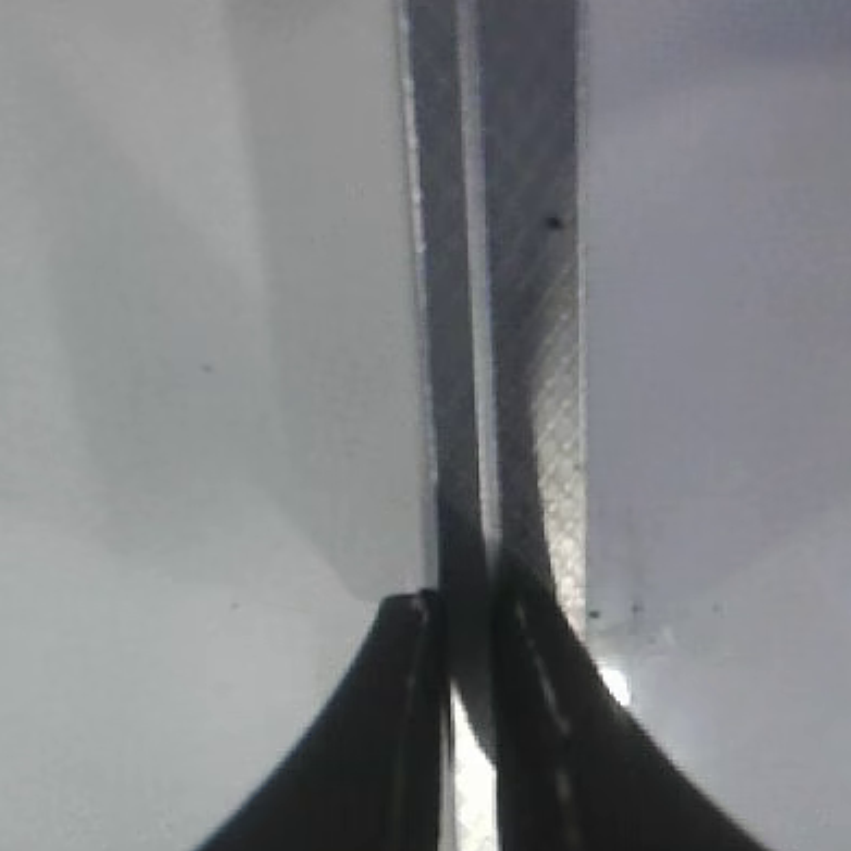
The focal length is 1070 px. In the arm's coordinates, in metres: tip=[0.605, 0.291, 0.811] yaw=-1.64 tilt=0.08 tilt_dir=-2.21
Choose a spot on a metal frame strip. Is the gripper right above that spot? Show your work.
Metal frame strip: at (495, 231)
Where the gripper would land: (460, 592)
Error right in the picture ~ 0.003 m
Error up in the picture ~ 0.047 m
Picture right, in the arm's axes = (cos(yaw), sin(yaw)) = (cos(-1.64), sin(-1.64)) = (-0.069, -0.998)
Picture up, in the arm's axes = (-sin(yaw), cos(yaw)) = (0.998, -0.069)
Move = error right * picture right + error up * picture up = 0.003 * (-0.069, -0.998) + 0.047 * (0.998, -0.069) = (0.047, -0.006) m
New position = tip + move = (0.605, 0.291) + (0.047, -0.006) = (0.652, 0.285) m
Length of the move = sqrt(0.047**2 + (-0.006)**2) = 0.047 m
Lined up (within 0.02 m)? 0.047 >= 0.02, so no
